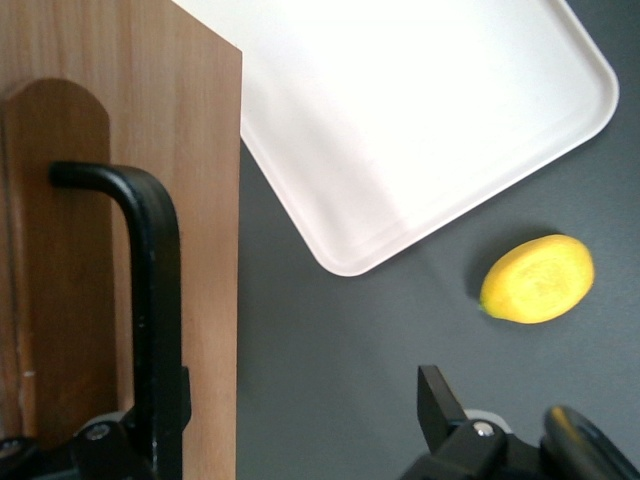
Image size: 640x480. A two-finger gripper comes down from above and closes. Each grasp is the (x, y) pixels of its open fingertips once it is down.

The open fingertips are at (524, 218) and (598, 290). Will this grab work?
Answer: Yes

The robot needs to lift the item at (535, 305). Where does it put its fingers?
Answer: [[529, 220], [529, 327]]

